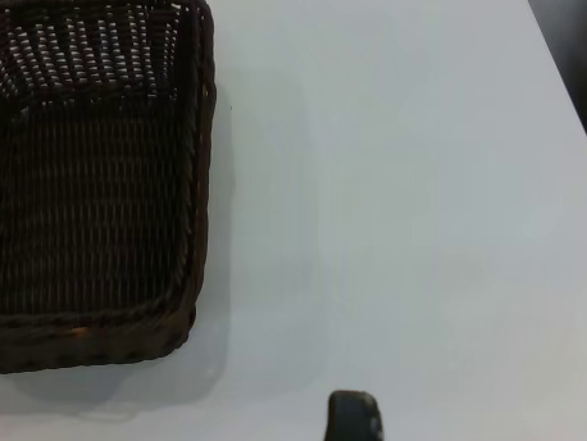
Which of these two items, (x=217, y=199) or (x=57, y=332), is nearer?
(x=57, y=332)

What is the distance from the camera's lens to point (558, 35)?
88.4cm

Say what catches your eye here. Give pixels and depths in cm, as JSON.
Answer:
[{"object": "black basket", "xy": [58, 176], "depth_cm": 59.9}]

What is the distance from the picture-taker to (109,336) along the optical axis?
17.12 inches

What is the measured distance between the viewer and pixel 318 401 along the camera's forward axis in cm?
49.6

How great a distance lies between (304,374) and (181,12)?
28.8cm

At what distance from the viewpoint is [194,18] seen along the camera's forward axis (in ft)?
1.911

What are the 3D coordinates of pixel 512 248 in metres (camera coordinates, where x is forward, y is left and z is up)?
(0.565, -0.156, -0.020)

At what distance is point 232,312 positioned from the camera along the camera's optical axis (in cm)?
53.3

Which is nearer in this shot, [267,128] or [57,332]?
[57,332]

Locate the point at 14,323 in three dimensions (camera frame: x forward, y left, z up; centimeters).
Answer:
(42.8, 15.4, -5.7)

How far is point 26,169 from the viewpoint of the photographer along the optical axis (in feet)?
1.975

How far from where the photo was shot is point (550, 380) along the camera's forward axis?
0.506 m

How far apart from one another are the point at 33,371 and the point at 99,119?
0.221 m

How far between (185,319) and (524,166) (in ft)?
0.989

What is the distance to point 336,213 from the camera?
1.907 feet

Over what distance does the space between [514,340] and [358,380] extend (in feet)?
0.355
